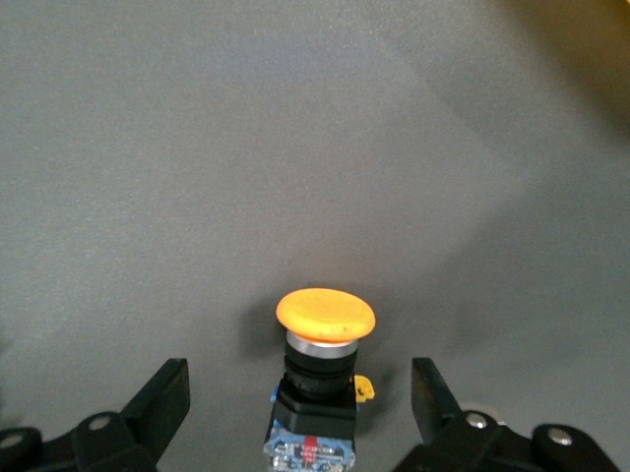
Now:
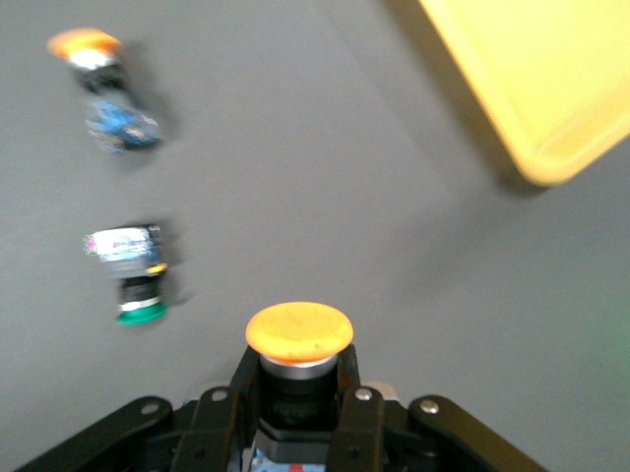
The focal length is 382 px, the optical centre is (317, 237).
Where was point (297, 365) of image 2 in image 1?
moved
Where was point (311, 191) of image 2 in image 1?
[209, 191]
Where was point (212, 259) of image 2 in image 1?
[47, 343]
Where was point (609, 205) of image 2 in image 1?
out of view
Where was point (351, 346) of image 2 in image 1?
on the gripper
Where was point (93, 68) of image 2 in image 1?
out of view
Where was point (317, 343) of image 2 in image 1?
moved
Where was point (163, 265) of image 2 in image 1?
out of view
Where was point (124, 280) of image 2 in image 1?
out of view
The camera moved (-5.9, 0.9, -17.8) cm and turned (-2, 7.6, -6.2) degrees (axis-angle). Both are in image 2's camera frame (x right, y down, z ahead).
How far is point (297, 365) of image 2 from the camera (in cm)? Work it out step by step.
In image 1: it moved, so can't triangulate
Estimated depth ≈ 12.5 cm
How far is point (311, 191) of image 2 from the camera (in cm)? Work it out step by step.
In image 1: (209, 191)
Lens distortion: small
Without the rotation = (209, 191) rotated by (2, -7.6, 6.2) degrees = (158, 160)
Shift in x = 158 - 311 = -153 px
Pixels from centre = 158 - 317 = -159 px
Depth = (focal length × move right - pixels from centre × move ahead) / shift = (382 × (-5.9) - (-159) × (-17.8)) / (-153) = (-2253.8 - 2830.2) / (-153) = -5084 / (-153) = 33.2 cm
